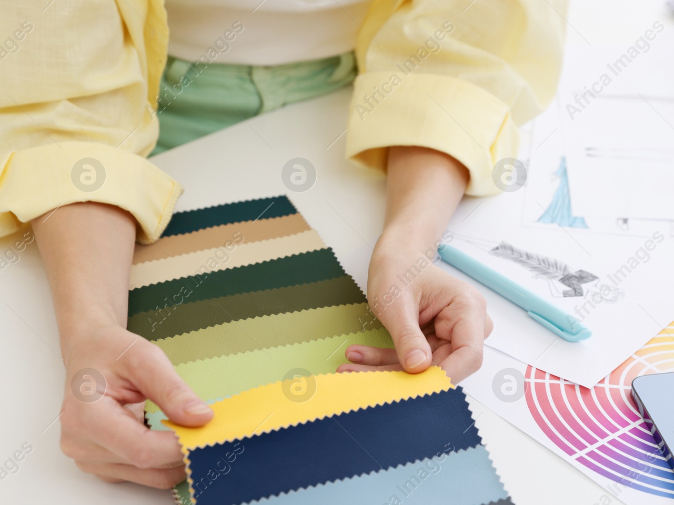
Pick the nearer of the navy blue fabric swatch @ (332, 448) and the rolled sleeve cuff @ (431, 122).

The navy blue fabric swatch is in front.

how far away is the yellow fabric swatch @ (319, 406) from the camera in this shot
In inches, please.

Depth: 24.5in.

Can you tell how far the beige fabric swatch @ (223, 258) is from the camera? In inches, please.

Roughly 30.5in.

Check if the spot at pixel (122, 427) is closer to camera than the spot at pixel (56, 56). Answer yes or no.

Yes.

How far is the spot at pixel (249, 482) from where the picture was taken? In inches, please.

Approximately 23.3in.

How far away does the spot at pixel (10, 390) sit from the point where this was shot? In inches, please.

Around 26.4in.

